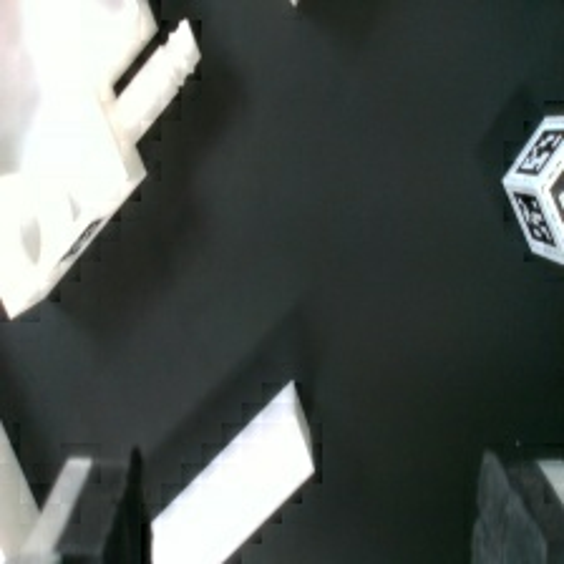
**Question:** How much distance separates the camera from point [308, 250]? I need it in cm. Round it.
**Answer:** 22cm

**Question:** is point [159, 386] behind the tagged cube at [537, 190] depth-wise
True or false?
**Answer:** true

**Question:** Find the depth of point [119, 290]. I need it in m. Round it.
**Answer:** 0.22m

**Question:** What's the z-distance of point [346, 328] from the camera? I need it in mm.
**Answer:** 230mm

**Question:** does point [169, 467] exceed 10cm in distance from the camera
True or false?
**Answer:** true

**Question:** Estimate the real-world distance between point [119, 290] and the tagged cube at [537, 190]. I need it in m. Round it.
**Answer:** 0.22m

